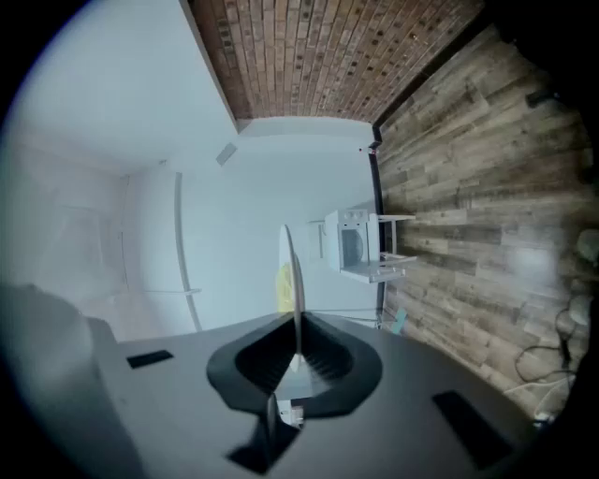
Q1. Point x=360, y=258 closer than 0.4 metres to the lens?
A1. no

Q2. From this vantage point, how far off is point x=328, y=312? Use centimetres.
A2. That's 135.3 centimetres.

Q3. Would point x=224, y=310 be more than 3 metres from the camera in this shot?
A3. no

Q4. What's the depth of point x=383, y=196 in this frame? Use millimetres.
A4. Around 1310 millimetres.

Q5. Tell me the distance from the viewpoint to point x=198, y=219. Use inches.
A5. Somewhere near 46.2 inches.

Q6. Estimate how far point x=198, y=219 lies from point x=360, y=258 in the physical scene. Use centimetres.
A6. I get 148.4 centimetres.

